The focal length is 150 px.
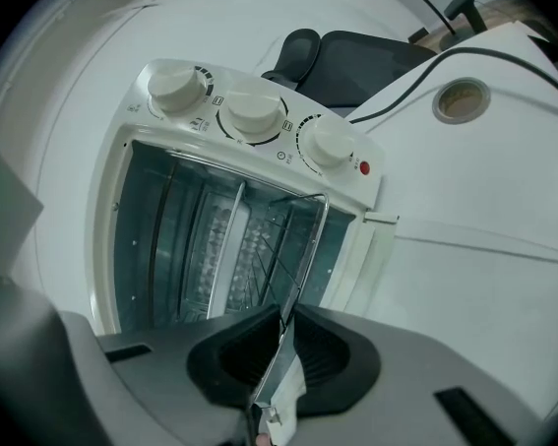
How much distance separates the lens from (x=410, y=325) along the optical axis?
74 mm

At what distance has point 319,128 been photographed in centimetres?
9.2

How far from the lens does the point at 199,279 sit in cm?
33.8

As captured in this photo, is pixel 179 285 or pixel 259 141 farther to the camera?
pixel 179 285

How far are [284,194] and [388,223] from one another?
100 mm

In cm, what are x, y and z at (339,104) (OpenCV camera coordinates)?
(14.6, -29.8, 30.2)

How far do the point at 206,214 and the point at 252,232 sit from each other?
117mm

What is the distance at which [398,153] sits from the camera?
0.137 m

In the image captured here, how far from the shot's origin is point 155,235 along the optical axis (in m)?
0.151

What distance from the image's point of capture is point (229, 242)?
147 millimetres

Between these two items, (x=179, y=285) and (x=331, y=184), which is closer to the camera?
(x=331, y=184)

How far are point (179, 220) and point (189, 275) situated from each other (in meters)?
0.158

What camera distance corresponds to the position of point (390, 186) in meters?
0.140

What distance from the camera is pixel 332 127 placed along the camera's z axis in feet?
0.308

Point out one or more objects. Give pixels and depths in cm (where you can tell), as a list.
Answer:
- baking tray [276,364]
- wire rack [263,251]
- toaster oven [255,112]: 8.2 cm

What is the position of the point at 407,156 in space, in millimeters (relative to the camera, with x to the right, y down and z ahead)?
(139, -75, 123)

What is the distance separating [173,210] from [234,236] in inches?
7.06

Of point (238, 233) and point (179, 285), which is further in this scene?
point (179, 285)
